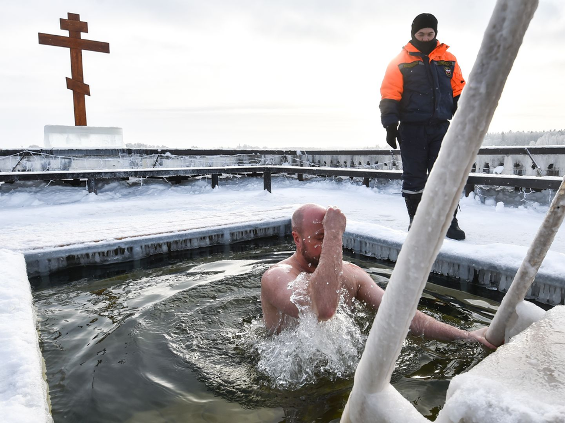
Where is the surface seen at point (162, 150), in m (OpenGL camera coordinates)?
(-3.82, 1.96, -11.84)

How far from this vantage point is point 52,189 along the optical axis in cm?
857

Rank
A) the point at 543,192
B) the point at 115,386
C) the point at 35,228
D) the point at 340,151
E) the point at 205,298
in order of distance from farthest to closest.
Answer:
the point at 340,151, the point at 543,192, the point at 35,228, the point at 205,298, the point at 115,386

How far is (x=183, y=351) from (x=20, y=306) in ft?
3.45

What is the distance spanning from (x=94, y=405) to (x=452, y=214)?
6.54 feet

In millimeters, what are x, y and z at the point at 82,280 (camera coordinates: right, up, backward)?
(-2037, -705, -3783)

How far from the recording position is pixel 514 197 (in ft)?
22.4

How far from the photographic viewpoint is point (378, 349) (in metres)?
0.90

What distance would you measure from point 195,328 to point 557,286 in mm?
2776

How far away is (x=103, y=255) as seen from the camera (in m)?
4.21

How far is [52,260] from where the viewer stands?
12.9 ft

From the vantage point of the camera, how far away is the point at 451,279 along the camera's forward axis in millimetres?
3564

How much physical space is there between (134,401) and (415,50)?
426 cm

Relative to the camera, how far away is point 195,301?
3.20m

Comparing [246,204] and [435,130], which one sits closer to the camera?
[435,130]

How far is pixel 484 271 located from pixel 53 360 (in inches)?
135

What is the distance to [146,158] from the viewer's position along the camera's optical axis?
11.4 m

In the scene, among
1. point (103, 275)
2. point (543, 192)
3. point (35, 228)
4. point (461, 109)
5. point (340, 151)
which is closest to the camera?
point (461, 109)

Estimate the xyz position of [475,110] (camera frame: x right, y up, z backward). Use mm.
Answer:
(368, 193, -706)

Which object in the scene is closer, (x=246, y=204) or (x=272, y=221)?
(x=272, y=221)

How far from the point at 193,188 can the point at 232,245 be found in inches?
195

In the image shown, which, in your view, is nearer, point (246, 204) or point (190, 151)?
point (246, 204)

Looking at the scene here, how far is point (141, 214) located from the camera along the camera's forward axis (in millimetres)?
6309
